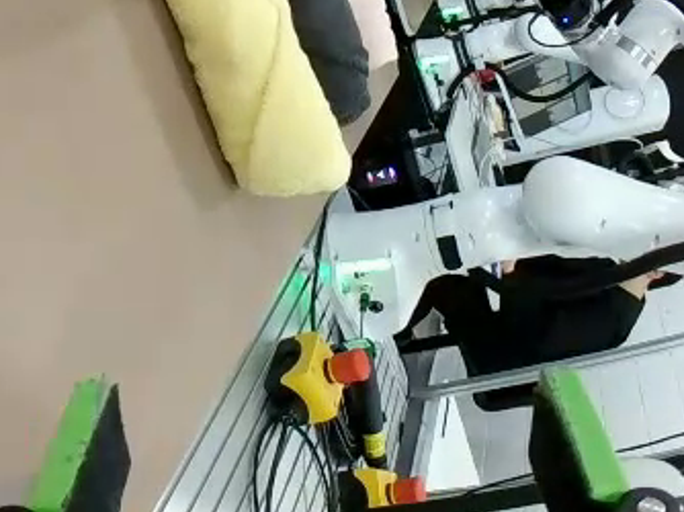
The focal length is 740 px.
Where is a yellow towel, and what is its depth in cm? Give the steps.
Pixel: (242, 29)
Endpoints: (189, 63), (294, 23)
Apparent size = √((294 - 189)² + (63 - 23)²) = 112 px
Real size ≈ 7.4 cm
Depth = focal length · real size / apparent size = 740 · 7.4 / 112 = 48.9 cm
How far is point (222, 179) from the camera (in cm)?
50.1
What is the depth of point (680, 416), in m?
2.65
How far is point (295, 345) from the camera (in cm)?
82.8
